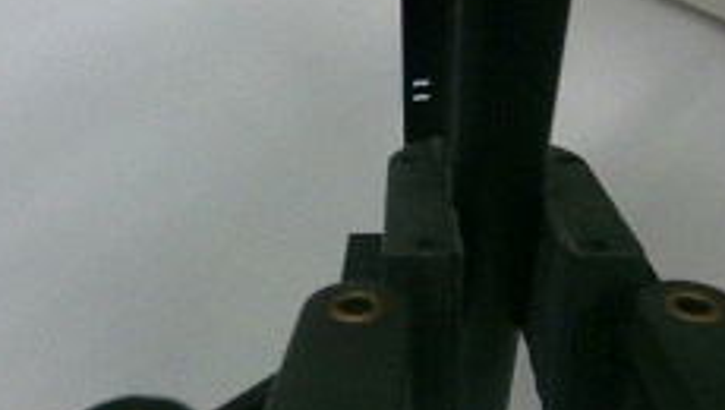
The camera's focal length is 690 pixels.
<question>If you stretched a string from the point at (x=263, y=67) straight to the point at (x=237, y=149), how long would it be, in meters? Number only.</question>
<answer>0.040</answer>
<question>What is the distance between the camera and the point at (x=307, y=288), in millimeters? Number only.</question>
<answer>195</answer>
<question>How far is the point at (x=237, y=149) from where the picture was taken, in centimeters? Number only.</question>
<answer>22.4</answer>
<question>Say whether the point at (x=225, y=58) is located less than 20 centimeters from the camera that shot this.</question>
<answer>No</answer>
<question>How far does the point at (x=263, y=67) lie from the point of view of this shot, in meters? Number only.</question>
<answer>0.248</answer>
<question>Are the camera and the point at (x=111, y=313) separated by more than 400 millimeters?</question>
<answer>No</answer>
